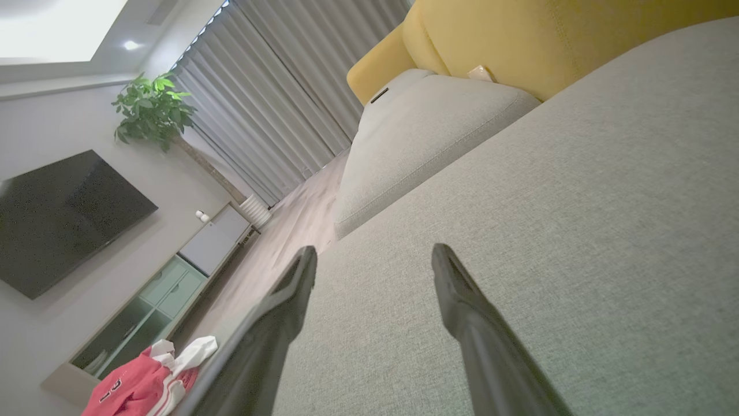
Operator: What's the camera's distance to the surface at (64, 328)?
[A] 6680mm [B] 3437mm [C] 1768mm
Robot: C
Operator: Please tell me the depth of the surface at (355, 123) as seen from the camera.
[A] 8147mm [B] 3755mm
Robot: B
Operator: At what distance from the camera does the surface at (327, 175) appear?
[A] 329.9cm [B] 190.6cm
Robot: A
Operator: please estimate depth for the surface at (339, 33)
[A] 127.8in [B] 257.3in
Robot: A
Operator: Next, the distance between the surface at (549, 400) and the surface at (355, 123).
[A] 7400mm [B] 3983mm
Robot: B
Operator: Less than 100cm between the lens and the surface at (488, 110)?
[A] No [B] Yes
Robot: B
